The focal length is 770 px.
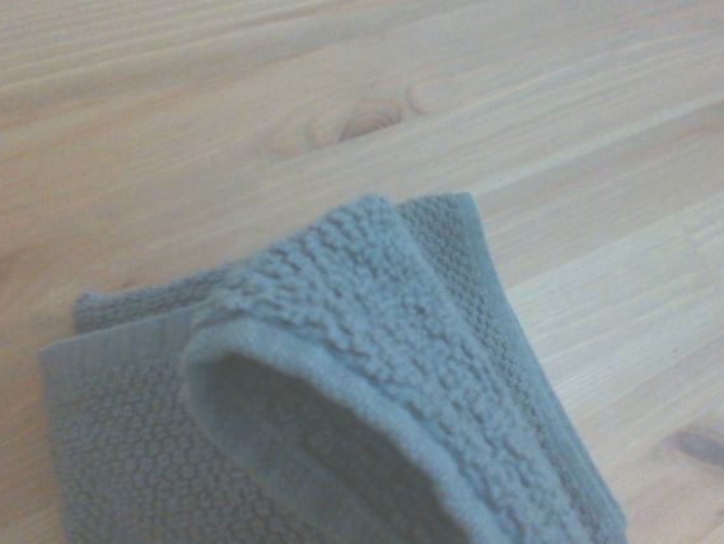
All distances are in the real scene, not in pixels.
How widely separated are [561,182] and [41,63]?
20.3 cm

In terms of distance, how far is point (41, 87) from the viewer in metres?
0.265

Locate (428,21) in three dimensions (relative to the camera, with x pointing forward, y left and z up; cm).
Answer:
(32.0, -2.7, 10.4)

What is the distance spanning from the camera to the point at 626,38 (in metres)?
0.353

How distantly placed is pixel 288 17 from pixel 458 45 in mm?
72

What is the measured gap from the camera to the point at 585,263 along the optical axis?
31.4cm

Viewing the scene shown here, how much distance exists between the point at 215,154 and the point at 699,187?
8.40 inches

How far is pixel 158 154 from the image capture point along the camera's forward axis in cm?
27.1

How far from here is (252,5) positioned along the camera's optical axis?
298 mm

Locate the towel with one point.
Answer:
[351, 393]

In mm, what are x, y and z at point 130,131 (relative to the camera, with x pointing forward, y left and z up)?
(270, 80, 49)

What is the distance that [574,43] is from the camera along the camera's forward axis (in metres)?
0.342

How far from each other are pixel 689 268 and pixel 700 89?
0.294ft

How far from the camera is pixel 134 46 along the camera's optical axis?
27.9 centimetres

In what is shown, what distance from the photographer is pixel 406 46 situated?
314 mm
